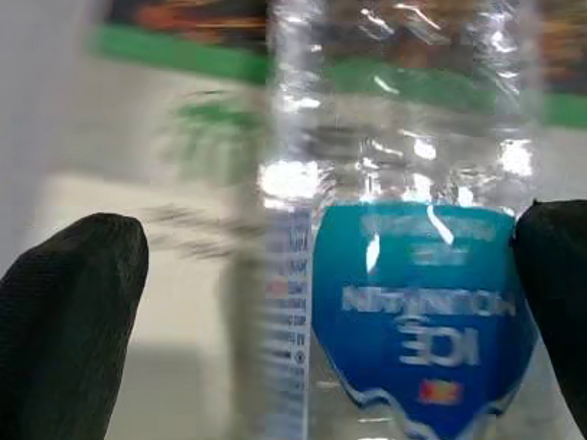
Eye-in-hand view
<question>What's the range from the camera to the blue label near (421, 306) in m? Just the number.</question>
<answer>0.091</answer>
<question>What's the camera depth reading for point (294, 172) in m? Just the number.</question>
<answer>0.104</answer>
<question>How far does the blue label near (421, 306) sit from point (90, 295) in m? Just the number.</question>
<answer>0.048</answer>
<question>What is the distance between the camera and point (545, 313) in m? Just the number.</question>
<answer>0.088</answer>
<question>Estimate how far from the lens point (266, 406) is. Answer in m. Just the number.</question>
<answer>0.103</answer>
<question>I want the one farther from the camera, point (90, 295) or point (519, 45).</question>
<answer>point (519, 45)</answer>
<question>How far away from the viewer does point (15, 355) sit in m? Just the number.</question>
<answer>0.061</answer>
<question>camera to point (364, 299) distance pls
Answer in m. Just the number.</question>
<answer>0.092</answer>
